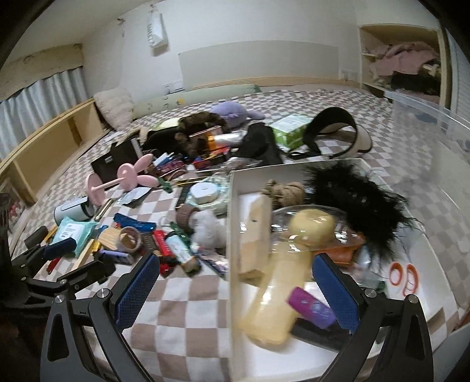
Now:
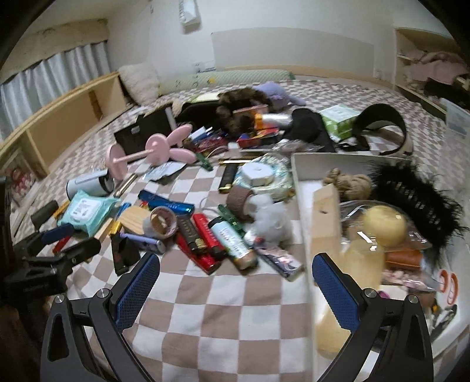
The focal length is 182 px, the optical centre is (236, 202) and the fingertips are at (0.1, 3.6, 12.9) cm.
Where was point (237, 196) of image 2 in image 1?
[183, 214]
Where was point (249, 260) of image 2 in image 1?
[192, 265]
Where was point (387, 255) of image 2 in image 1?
[313, 254]
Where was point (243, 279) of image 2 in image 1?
[189, 280]
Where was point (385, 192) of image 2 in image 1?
[324, 195]
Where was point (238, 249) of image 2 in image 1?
[183, 256]
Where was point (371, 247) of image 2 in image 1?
[291, 248]
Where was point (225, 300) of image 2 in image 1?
[175, 296]
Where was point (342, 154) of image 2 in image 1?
[281, 165]
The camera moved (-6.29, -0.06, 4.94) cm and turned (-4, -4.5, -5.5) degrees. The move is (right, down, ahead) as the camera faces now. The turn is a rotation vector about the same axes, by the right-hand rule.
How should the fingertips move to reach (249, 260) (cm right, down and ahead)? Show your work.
Match in image 1: (192, 265)
Lens distortion: too large to triangulate
Depth ~ 19.0 cm
Right of the camera ~ 1.4 cm
Down from the camera ~ 6.3 cm
Offset = (right, down, depth) - fingertips = (1.4, 6.3, 19.0) - (0.1, 3.6, 12.9) = (1.3, 2.7, 6.1) cm
Between the fingers? no
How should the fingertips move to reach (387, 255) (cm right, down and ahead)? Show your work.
Match in image 1: (313, 254)
Lens distortion: too large to triangulate
Depth ~ 13.9 cm
Right of the camera ~ 16.2 cm
Down from the camera ~ 5.7 cm
Offset = (right, down, depth) - fingertips = (16.2, 5.7, 13.9) - (0.1, 3.6, 12.9) = (16.1, 2.1, 1.0) cm
Between the fingers? no
